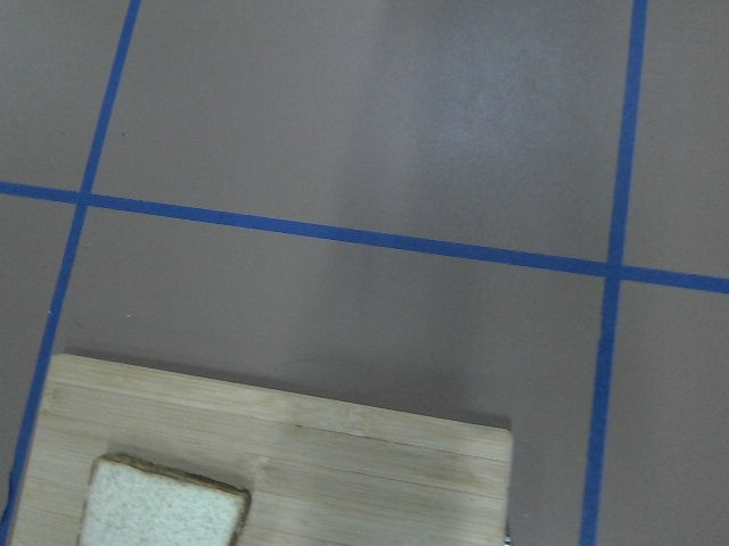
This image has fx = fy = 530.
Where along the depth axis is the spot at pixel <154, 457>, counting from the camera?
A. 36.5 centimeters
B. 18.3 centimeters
A
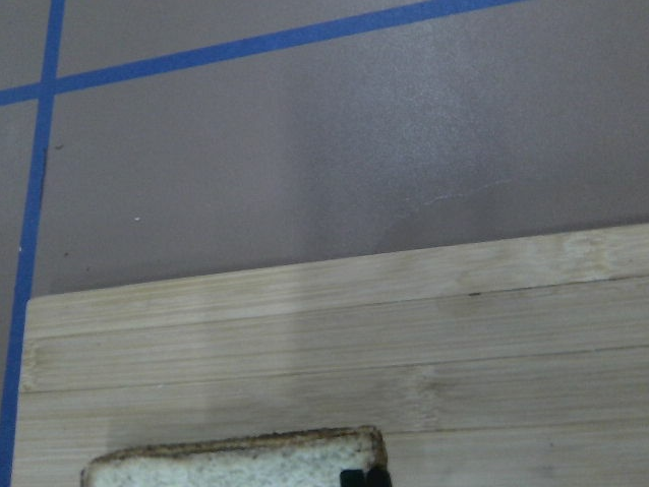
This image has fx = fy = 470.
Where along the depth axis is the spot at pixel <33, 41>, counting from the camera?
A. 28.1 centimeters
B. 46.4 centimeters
A
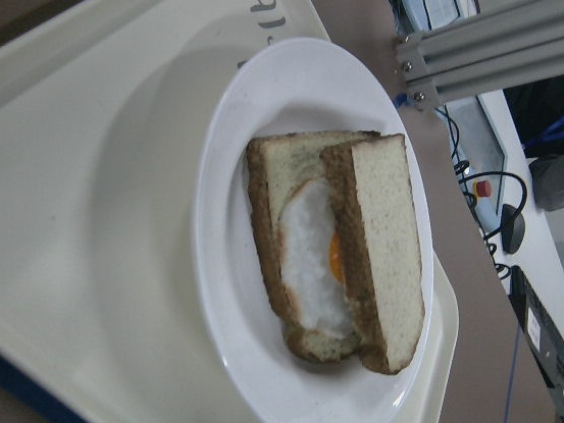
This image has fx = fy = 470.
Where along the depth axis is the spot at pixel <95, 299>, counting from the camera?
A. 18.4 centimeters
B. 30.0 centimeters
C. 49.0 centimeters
A
